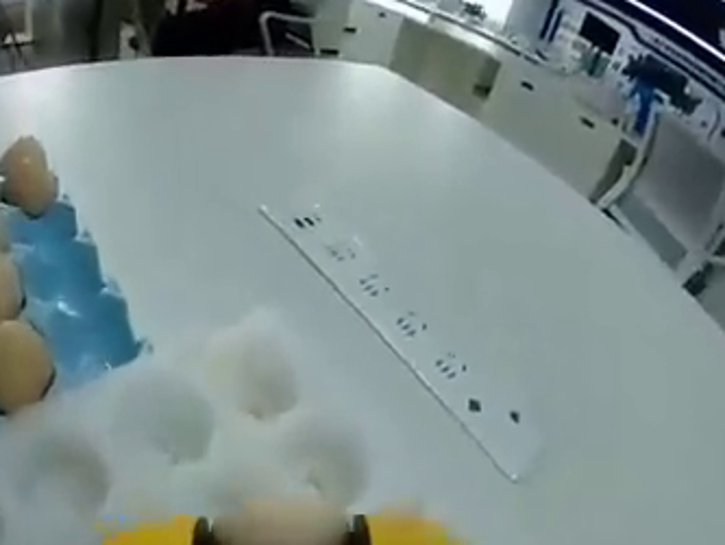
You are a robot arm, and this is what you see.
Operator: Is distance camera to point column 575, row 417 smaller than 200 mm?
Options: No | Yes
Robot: No
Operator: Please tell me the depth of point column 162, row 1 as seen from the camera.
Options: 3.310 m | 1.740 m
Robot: 1.740 m
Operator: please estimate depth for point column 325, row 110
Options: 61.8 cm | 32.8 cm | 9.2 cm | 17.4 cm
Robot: 61.8 cm
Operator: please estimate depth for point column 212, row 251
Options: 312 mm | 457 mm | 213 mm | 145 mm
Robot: 312 mm
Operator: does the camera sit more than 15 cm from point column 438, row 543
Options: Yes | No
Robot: No
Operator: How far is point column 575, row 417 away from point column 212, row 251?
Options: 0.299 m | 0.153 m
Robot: 0.299 m
